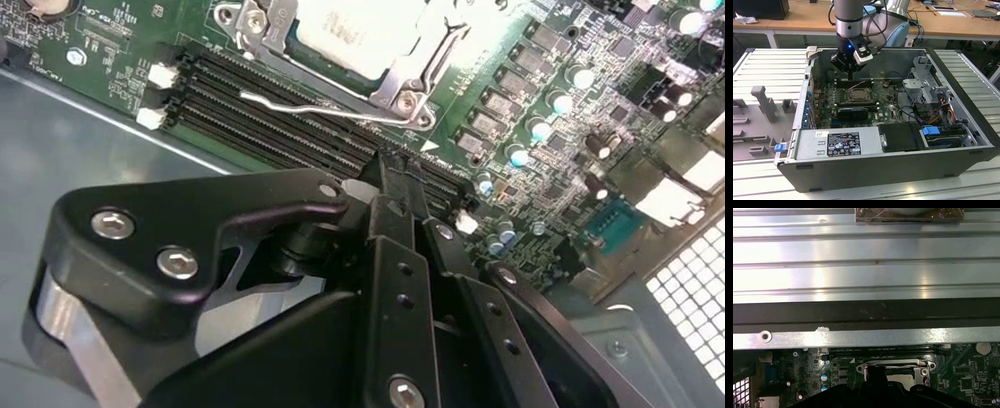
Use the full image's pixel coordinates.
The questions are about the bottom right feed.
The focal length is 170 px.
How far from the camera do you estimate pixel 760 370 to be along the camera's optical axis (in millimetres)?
188

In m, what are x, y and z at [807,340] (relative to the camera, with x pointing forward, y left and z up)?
(0.066, 0.023, -0.012)

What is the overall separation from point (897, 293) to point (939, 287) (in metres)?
0.07

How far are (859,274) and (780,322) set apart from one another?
195mm

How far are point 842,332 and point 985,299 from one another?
60mm

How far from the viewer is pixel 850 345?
0.218ft

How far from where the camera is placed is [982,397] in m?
0.21

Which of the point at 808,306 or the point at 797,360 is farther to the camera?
the point at 797,360

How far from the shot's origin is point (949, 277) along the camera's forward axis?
0.821 feet

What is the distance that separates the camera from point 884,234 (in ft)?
0.81

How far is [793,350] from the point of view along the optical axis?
0.21 metres

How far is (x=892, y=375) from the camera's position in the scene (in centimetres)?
20.6

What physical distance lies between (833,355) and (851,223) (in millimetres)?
191

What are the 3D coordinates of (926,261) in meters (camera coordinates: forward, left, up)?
(0.249, -0.092, 0.073)

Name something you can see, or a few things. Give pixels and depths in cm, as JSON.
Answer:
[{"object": "cover", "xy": [898, 368], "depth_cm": 20.9}]

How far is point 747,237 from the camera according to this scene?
0.24 meters

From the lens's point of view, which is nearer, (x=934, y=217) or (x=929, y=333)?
(x=929, y=333)

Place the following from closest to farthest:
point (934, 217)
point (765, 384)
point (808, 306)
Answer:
point (808, 306) → point (765, 384) → point (934, 217)
